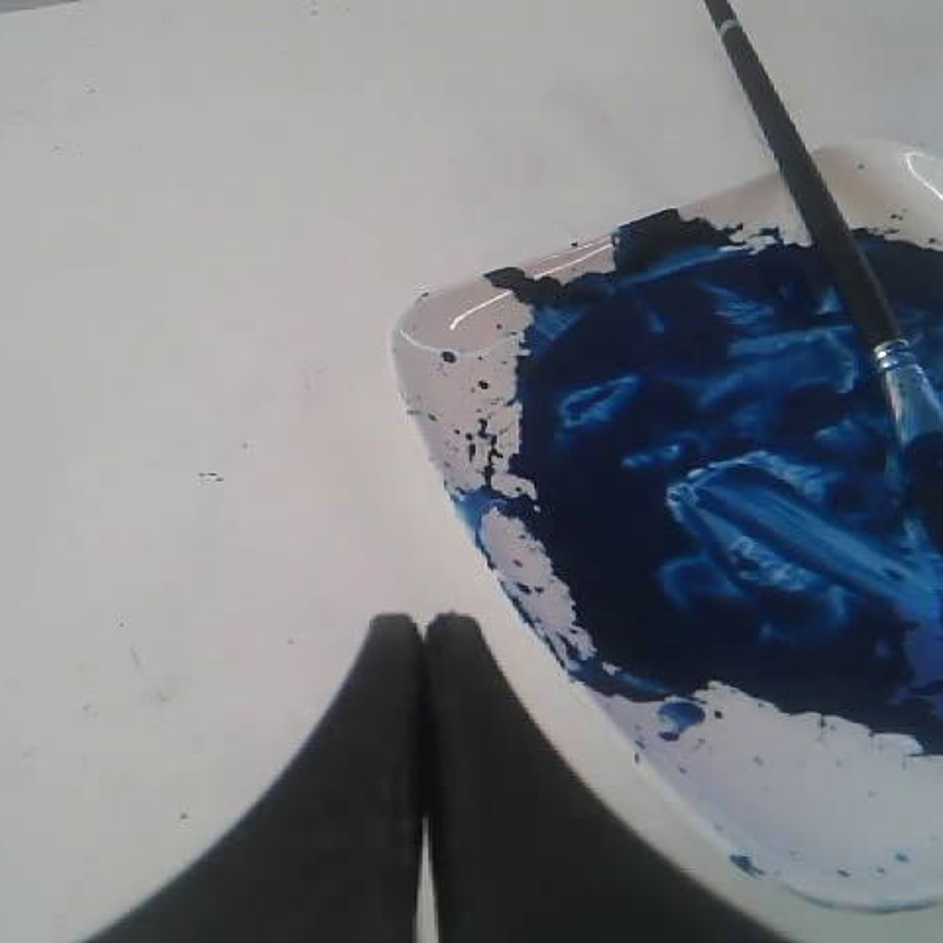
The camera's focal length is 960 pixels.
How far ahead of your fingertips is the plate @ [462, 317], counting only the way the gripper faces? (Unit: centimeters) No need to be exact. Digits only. 20
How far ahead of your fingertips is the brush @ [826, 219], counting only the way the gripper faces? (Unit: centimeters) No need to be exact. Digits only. 23
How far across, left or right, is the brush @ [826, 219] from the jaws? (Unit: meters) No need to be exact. right by 0.14
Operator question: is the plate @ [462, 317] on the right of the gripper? Yes.
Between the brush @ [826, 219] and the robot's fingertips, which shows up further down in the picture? The robot's fingertips.
